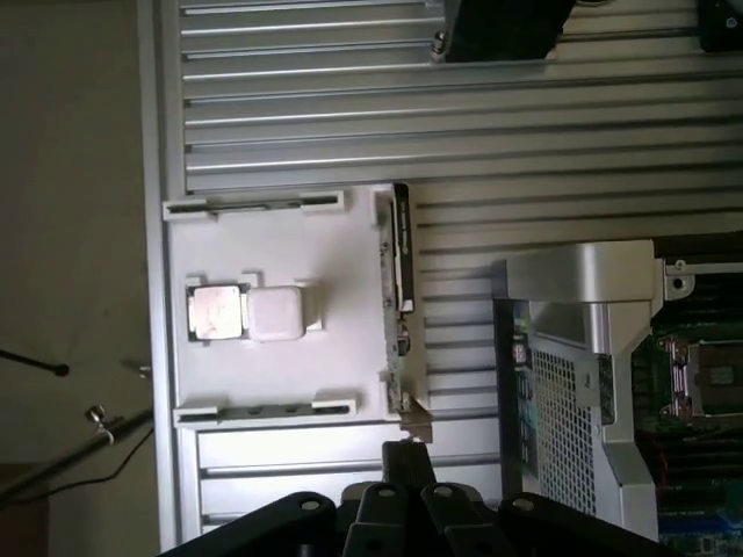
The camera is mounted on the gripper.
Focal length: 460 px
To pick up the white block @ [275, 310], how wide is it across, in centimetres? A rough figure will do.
3 centimetres
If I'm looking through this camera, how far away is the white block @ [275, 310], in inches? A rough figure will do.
9 inches
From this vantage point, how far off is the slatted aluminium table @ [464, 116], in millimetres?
393 millimetres
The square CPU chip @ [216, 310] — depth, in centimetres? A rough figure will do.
37 centimetres
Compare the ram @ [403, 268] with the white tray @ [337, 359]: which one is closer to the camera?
the ram
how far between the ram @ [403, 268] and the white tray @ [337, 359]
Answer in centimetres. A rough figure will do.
11 centimetres
